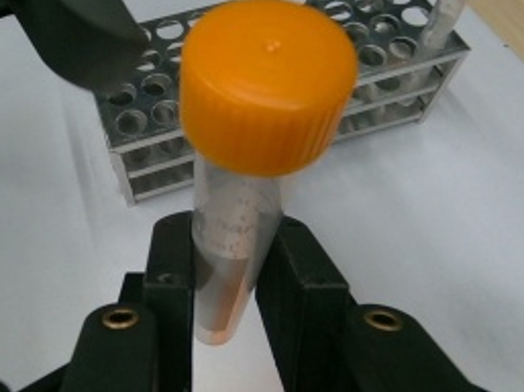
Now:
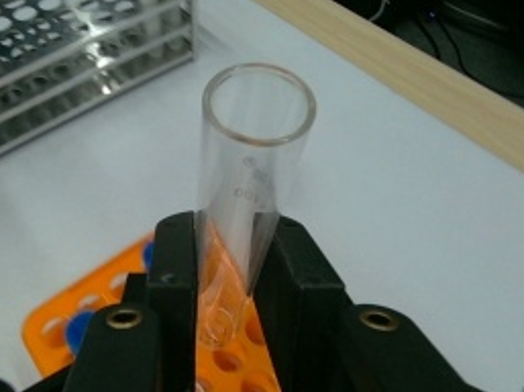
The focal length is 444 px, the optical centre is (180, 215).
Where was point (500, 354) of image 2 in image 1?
out of view
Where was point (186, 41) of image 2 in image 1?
[421, 102]
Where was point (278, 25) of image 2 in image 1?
out of view
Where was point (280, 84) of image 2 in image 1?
moved
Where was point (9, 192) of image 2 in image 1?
hidden
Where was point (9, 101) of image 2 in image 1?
hidden
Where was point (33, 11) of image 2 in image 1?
hidden
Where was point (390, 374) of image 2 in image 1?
on the gripper
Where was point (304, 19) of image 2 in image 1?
out of view
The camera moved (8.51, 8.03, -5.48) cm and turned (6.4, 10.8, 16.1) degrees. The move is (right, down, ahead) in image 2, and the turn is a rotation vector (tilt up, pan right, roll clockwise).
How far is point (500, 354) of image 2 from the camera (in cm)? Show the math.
Match in image 1: out of view, so can't triangulate
Depth by eye ≈ 27.2 cm
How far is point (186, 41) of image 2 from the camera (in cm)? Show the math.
Match in image 1: (421, 102)
Lens distortion: small
With the camera's turn undone = (421, 102) rotated by (-6.4, -10.8, -16.1) degrees = (289, 114)
Parallax in x = 289 - 186 = 103 px
Pixels from centre = 289 - 180 = 109 px
Depth = (focal length × move right - pixels from centre × move ahead) / parallax = (444 × 8.51 - 109 × (-5.48)) / 103 = (3778.44 - (-597.32)) / 103 = 4375.76 / 103 = 42.5 cm
